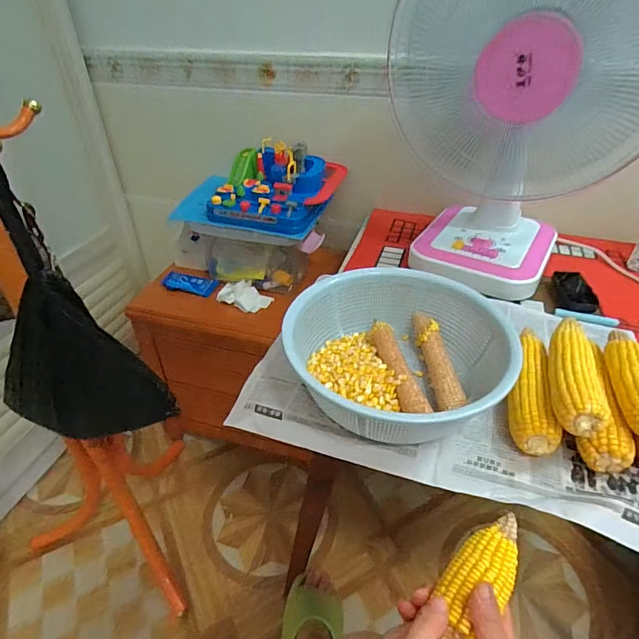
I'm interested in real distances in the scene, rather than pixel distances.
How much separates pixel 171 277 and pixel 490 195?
73.3cm

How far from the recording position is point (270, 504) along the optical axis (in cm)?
112.8

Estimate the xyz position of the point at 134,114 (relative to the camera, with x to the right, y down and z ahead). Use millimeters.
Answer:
(-508, -562, 1168)

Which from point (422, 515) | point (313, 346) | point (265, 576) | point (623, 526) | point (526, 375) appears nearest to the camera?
point (623, 526)

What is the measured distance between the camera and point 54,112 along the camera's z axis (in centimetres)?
102.2

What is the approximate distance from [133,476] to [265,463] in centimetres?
37.1

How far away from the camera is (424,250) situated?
2.683 ft

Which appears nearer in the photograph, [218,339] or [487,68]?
[487,68]

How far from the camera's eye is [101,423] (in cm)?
68.1

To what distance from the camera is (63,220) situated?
1.14m

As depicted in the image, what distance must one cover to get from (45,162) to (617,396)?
4.103 feet

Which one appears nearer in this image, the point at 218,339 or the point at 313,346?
the point at 313,346

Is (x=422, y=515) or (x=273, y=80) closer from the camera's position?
(x=273, y=80)

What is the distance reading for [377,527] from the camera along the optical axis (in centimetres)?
108.4

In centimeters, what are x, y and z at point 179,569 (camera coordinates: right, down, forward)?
(-32.8, 58.4, 99.4)

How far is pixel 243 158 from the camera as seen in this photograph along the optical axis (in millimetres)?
979

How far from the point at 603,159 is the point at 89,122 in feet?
3.83

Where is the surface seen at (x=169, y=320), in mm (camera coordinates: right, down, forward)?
(-338, 2, 961)

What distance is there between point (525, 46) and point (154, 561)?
119.9cm

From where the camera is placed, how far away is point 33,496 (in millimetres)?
1142

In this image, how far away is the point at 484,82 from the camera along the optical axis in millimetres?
604

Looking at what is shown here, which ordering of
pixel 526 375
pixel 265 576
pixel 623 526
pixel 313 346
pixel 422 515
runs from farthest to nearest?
pixel 422 515, pixel 265 576, pixel 313 346, pixel 526 375, pixel 623 526

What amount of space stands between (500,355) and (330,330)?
0.802 ft
